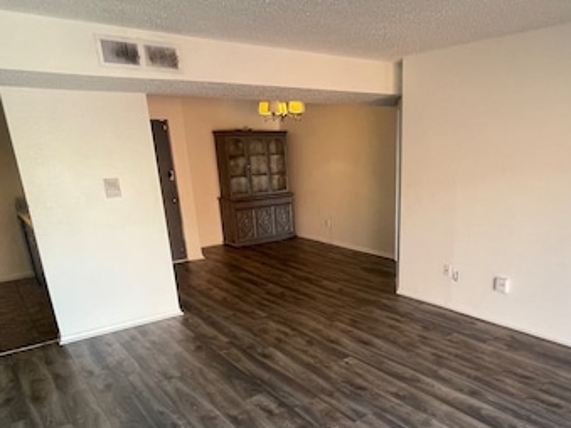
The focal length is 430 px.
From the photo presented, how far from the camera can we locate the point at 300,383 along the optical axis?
2.88 m

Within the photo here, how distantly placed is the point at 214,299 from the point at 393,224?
281 cm

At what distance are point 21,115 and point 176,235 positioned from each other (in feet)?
10.8

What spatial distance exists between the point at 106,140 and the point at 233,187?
3429 mm

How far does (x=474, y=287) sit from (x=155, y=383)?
2834mm

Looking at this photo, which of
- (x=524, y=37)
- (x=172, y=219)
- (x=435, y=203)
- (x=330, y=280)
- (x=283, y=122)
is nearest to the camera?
(x=524, y=37)

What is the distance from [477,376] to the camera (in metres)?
2.73

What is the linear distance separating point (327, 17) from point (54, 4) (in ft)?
5.06

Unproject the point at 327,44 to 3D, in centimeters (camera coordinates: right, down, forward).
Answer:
(38, -131, 366)

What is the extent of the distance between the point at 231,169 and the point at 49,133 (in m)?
3.67

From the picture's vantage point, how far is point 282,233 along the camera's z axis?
311 inches

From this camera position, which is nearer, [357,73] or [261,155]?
[357,73]

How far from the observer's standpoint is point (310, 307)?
437 centimetres

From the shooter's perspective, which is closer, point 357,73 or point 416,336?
point 416,336

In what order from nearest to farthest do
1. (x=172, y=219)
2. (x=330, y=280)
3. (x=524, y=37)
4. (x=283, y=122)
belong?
(x=524, y=37) → (x=330, y=280) → (x=172, y=219) → (x=283, y=122)

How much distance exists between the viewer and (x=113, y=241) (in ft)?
13.4

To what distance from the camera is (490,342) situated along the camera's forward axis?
3216mm

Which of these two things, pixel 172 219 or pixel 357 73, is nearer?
pixel 357 73

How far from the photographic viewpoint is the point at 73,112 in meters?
3.86

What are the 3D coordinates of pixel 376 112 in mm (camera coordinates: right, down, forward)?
(1335, -1389, 6213)

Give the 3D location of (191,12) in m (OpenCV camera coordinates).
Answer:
(-0.52, -1.16, 2.92)

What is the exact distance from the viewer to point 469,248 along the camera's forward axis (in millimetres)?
3776

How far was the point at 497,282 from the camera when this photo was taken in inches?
139
